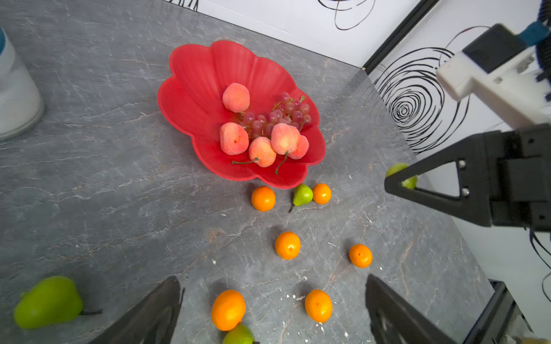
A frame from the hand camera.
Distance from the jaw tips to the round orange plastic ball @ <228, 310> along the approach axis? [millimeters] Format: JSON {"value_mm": 48}
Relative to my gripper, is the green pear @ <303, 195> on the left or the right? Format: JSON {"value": "right"}
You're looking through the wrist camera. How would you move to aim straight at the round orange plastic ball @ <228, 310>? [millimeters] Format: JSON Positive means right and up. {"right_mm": -41, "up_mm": -101}
